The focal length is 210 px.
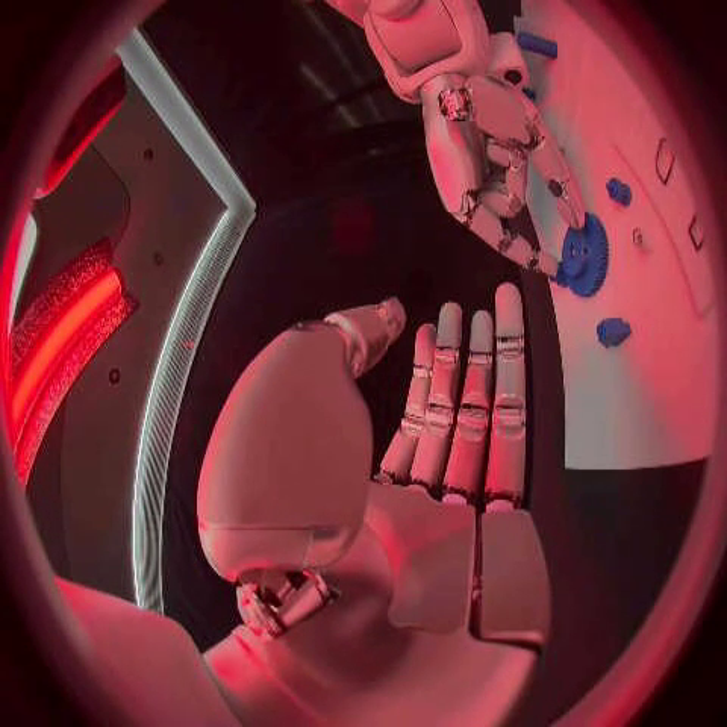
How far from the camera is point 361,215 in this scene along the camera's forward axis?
89.6 cm

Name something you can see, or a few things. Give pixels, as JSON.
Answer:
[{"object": "gear", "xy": [580, 258]}]

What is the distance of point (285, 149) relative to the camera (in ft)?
3.34

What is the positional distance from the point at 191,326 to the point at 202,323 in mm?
78

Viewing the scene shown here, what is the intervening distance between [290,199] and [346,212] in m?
0.62

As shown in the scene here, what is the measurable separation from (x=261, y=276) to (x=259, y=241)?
321 mm

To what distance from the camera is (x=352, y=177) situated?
3.427ft

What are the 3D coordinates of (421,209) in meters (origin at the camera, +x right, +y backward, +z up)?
(0.234, -0.762, 0.527)

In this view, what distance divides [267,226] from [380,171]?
821 millimetres

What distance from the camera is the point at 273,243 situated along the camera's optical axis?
1.10m

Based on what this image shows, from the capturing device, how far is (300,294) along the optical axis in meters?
0.87

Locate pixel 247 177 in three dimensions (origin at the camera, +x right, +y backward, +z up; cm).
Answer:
(-91.2, -115.2, 113.4)

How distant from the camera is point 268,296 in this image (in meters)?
0.95

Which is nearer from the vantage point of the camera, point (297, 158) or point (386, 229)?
point (386, 229)

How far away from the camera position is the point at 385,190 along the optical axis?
0.91m

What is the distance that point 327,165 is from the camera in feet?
3.68
